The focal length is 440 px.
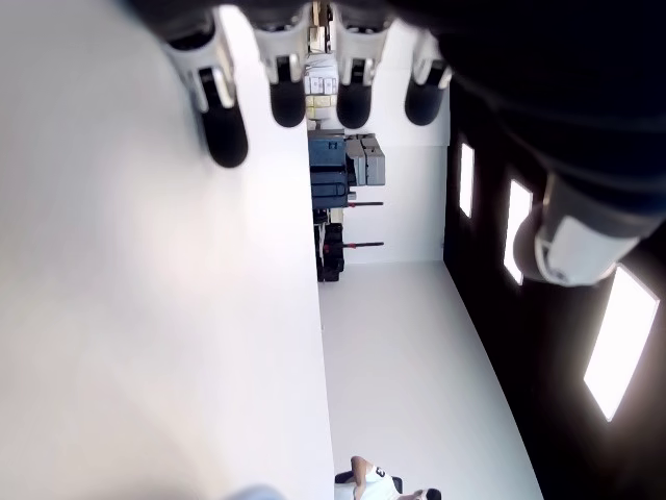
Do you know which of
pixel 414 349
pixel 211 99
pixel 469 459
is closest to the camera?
pixel 211 99

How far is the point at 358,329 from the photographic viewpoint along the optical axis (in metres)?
3.56

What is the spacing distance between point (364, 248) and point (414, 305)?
1074 millimetres

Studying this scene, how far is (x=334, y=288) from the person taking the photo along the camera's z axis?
411.6 centimetres

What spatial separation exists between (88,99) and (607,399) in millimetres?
2529

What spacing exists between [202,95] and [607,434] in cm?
256.5

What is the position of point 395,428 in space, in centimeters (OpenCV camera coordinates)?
(42.5, 114.8, 264.4)

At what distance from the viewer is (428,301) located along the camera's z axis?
12.712 feet

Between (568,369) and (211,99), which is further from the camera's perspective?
(568,369)

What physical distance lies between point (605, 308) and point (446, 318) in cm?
174.6

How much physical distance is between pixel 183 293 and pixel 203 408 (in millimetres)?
37

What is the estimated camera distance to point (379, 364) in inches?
125.74

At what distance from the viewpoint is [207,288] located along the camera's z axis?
0.442 ft

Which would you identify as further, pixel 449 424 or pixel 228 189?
pixel 449 424

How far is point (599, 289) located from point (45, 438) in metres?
2.56

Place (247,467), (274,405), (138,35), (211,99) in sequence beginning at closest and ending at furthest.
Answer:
(138,35), (211,99), (247,467), (274,405)

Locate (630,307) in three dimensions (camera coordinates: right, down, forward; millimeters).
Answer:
(1568, 291, 1811)

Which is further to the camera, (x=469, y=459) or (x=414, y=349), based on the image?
(x=414, y=349)

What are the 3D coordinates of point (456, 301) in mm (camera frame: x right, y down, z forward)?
(1147, 451, 3857)

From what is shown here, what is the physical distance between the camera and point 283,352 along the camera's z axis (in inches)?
11.13

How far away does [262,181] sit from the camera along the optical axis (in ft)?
0.77

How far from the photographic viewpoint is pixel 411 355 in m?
3.26

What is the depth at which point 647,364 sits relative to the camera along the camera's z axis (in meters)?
1.64
